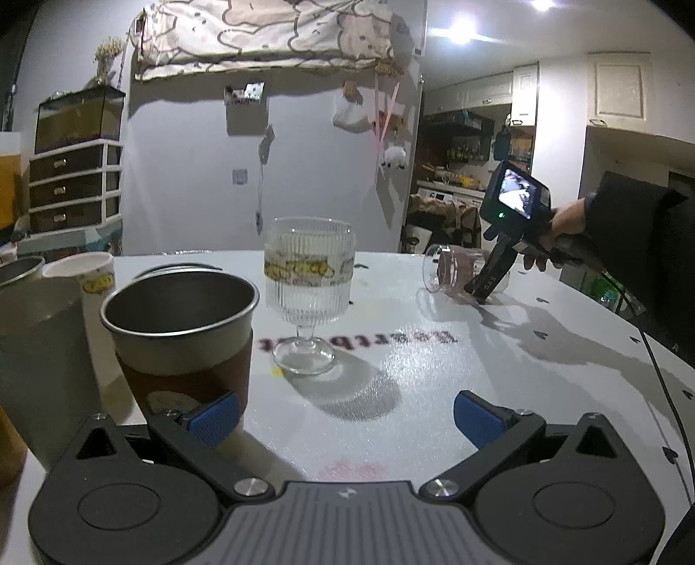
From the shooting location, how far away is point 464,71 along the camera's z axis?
2024mm

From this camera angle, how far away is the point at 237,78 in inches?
34.84

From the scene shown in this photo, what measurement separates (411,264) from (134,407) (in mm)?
546

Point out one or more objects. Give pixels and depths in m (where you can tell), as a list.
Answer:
- cable (665, 383)
- brown sleeve (195, 377): 0.133 m
- ribbed stemmed glass (309, 296)

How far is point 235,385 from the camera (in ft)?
0.52

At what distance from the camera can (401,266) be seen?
61.7 centimetres

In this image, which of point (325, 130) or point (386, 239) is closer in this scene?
point (325, 130)

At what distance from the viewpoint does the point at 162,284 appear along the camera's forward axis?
169 mm

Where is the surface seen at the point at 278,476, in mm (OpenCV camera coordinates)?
(-42, 97, 178)

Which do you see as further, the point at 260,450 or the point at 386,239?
the point at 386,239

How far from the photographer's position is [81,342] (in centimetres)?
12.3

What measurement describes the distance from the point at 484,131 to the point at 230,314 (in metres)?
3.34

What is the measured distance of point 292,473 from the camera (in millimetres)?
182

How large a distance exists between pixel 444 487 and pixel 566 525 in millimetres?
29

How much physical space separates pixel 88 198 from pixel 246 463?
3.451 ft

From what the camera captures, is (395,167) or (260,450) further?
(395,167)

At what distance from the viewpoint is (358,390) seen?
267mm

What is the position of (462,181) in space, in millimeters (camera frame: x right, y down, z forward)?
(1090, -1274, 2737)
